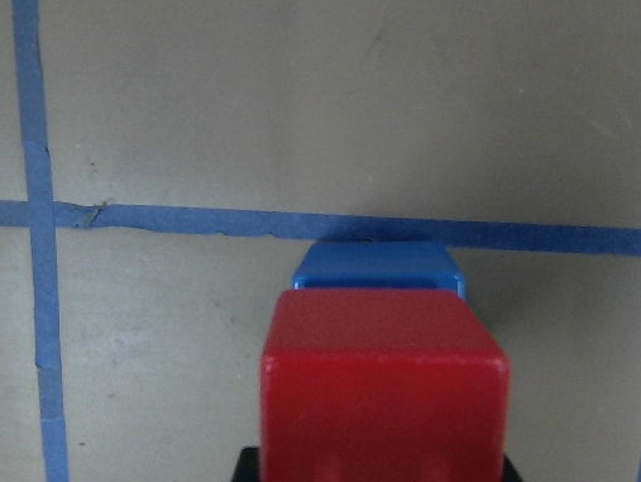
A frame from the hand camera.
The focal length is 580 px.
Query: Can you measure the spot at pixel x=226, y=443 to the spot at pixel x=481, y=390 (centimeters)? No need to be exact. Number only.
Result: 15
Query: Can you measure the spot at pixel x=219, y=275 to the spot at pixel x=587, y=354 (centimeters)? No need to be exact. Number only.
Result: 14
Query: Can you measure the spot at pixel x=247, y=195 to the spot at pixel x=427, y=67 (centimeters)? No need to be exact. Number only.
Result: 8
